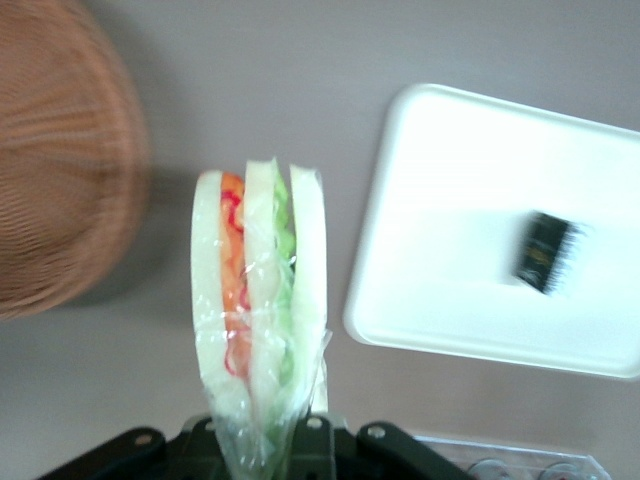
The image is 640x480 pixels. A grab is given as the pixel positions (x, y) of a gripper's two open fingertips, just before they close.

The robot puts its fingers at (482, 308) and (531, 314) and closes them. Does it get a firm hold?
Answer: No

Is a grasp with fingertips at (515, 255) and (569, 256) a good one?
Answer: Yes

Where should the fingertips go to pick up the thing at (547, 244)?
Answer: [[533, 292], [553, 208]]

